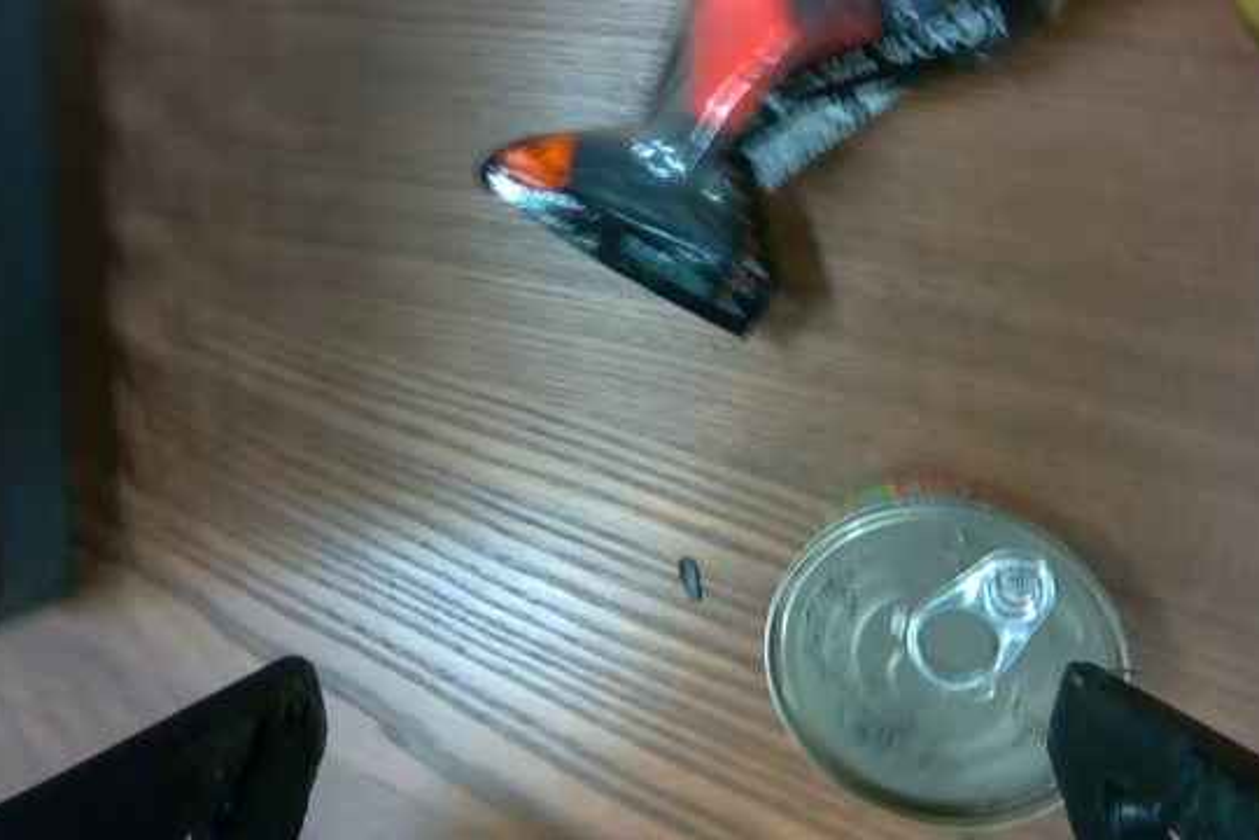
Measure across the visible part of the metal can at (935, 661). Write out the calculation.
Actual size ≈ 7.4 cm
Opposite edges: (865, 796), (1013, 515)
Size in the image = √((1013 − 865)² + (796 − 515)²) = 318 px
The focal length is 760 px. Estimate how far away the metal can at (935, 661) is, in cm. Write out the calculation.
Depth = focal length × actual size / size in the image = 760 × 7.4 / 318 = 17.7 cm
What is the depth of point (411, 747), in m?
0.257
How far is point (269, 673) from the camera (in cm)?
8.5
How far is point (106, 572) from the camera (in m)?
0.292
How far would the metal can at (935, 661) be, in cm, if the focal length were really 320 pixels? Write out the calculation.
Depth = focal length × actual size / size in the image = 320 × 7.4 / 318 = 7.4 cm
